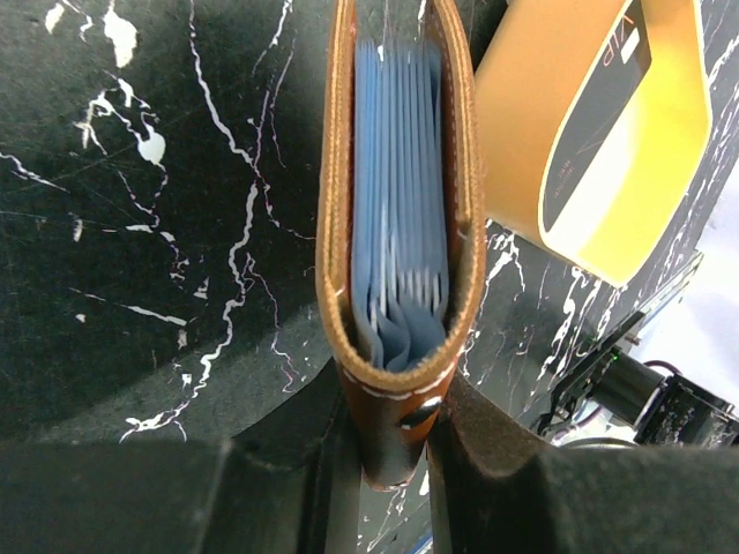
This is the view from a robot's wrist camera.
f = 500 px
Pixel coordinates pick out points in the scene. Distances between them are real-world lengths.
The Euclidean distance from the spot at pixel 607,514 to the spot at pixel 107,92 measures one hundred eleven millimetres.
The estimated depth of the spot at pixel 194,290 from the camera is one hundred thirty-seven millimetres.
The spot at pixel 141,66 sits one hundred four millimetres from the camera.
The distance between the lens and the spot at pixel 107,92 is one hundred two millimetres.
